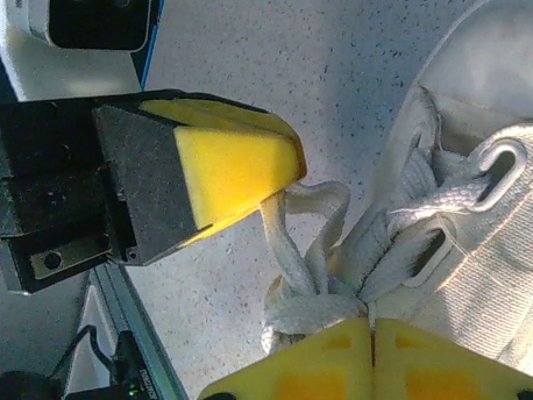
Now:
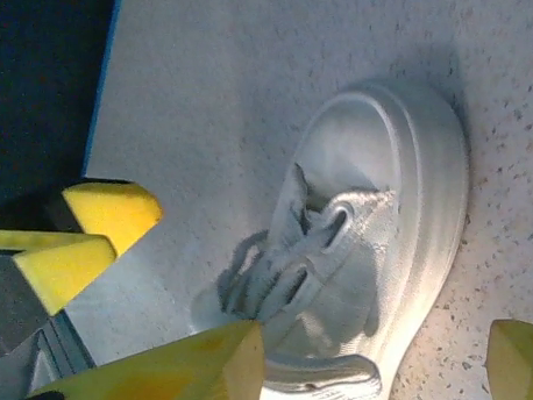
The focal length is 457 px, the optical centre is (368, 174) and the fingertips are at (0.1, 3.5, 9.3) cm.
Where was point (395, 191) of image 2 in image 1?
out of view
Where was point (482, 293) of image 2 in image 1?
out of view
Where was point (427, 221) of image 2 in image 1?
out of view
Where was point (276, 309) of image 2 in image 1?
[394, 283]
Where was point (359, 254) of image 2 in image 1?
[528, 216]
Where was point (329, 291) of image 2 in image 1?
[477, 264]
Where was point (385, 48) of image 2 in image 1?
out of view
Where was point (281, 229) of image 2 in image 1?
[400, 173]
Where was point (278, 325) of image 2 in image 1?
[399, 304]
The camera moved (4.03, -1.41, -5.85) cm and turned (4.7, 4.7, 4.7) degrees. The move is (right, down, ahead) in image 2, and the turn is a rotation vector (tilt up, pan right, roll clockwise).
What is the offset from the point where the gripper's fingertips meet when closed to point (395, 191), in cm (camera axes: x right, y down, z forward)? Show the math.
Match in image 1: out of view, so can't triangulate
Depth by eye: about 18.8 cm
Right of the camera = (x - centre x) * depth / focal length = (395 - 368) * 18.8 / 457 = 1.1 cm
Down from the camera = (y - centre y) * depth / focal length = (191 - 174) * 18.8 / 457 = 0.7 cm
From the fingertips = (right, down, depth) - fingertips = (1.1, 0.7, 18.8) - (0.1, 3.5, 9.3) = (1.0, -2.8, 9.5) cm
Is that point where the fingertips would close? no
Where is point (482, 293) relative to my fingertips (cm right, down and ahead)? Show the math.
Match in image 1: out of view, so can't triangulate
Depth by eye: about 20.2 cm
Right of the camera = (x - centre x) * depth / focal length = (482 - 368) * 20.2 / 457 = 5.0 cm
Down from the camera = (y - centre y) * depth / focal length = (293 - 174) * 20.2 / 457 = 5.3 cm
From the fingertips = (right, down, depth) - fingertips = (5.0, 5.3, 20.2) - (0.1, 3.5, 9.3) = (4.9, 1.8, 10.9) cm
Is that point where the fingertips would close? no
